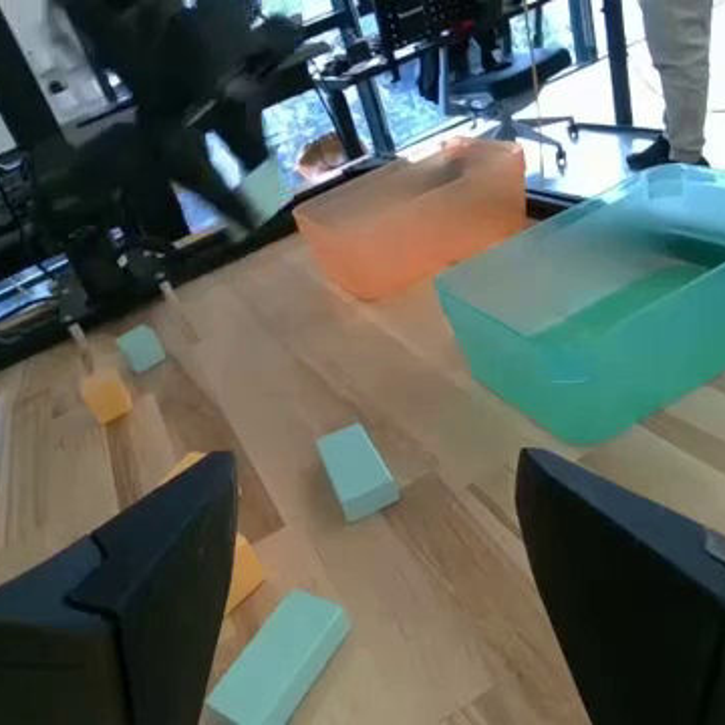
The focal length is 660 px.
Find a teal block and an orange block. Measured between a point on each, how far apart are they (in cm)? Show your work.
Teal block: at (258, 693), depth ≈ 25.9 cm
Orange block: at (105, 395), depth ≈ 51.8 cm
Gap across the image ≈ 18.1 cm
Depth gap = 51.8 − 25.9 = 25.9 cm
Total distance = √(gap across the image² + depth gap²) = √(18.1² + 25.9²) = 31.6 cm
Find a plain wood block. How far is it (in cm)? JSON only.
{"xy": [137, 343], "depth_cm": 57.7}
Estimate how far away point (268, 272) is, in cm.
68.8
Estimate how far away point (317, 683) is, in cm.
27.2
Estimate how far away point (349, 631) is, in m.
0.29
